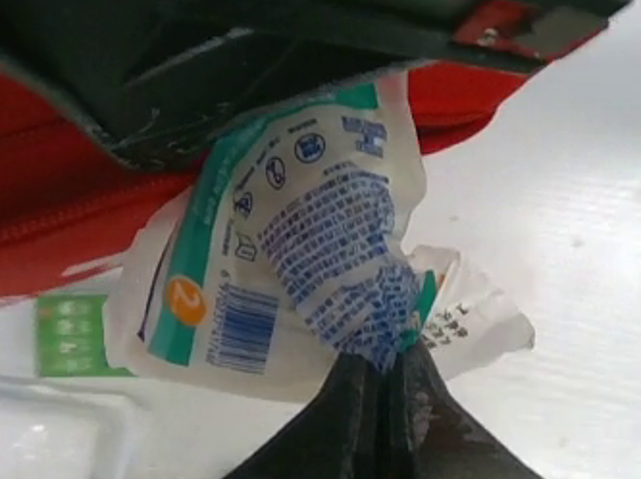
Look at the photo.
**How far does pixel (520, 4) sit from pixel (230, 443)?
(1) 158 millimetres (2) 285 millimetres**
2

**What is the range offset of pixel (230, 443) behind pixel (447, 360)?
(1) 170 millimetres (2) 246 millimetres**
1

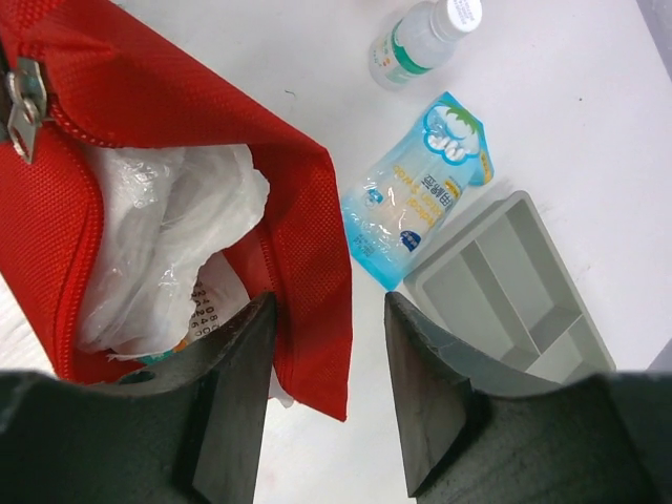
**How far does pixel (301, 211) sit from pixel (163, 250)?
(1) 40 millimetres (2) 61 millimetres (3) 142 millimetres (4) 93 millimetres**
1

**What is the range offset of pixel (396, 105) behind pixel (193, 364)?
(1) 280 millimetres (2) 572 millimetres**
1

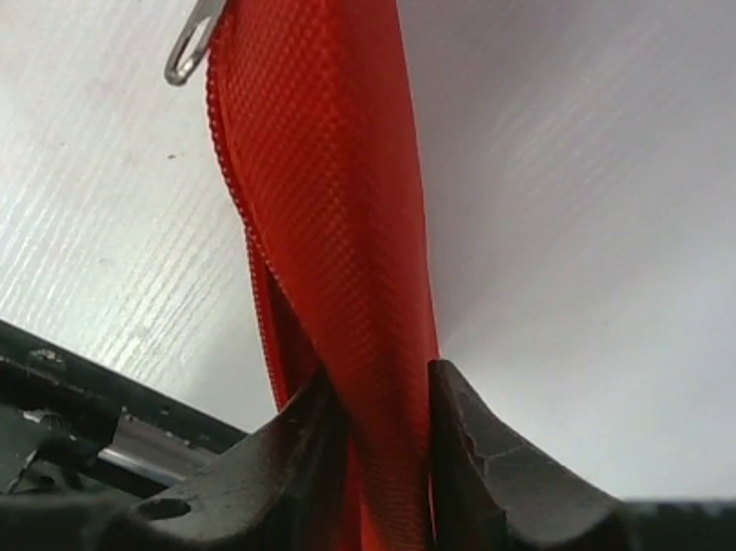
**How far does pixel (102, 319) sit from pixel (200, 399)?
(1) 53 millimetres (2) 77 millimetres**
1

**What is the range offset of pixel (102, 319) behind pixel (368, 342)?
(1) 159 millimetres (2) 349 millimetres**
1

